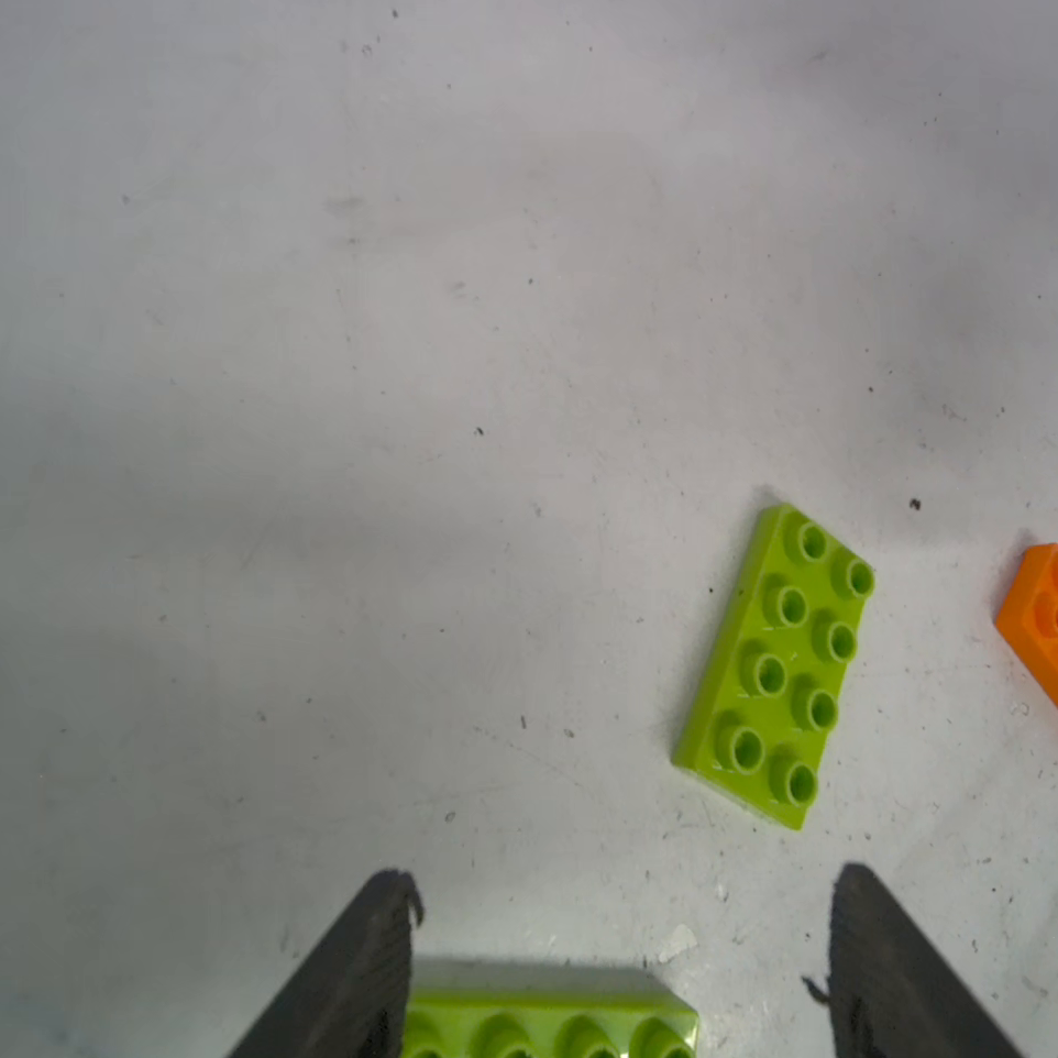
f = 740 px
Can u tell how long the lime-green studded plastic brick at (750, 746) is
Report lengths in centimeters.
Approximately 6.0cm.

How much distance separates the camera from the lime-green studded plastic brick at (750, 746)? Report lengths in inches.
Approximately 6.2in.

